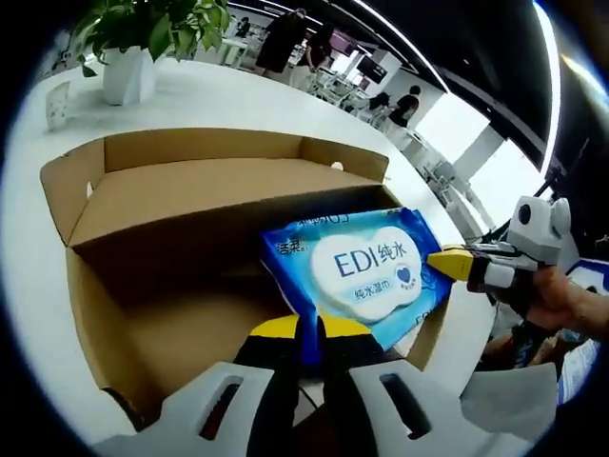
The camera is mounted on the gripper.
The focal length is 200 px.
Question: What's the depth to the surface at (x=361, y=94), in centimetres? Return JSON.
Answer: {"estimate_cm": 291.9}

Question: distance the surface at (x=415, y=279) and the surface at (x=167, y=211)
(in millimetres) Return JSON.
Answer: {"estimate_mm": 185}

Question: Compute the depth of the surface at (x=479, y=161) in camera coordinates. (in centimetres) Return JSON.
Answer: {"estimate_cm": 349.3}

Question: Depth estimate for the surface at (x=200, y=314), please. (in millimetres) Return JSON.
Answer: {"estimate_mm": 130}

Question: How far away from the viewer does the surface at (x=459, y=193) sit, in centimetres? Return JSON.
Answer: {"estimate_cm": 197.9}

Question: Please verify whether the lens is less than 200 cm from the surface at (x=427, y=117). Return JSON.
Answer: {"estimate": false}

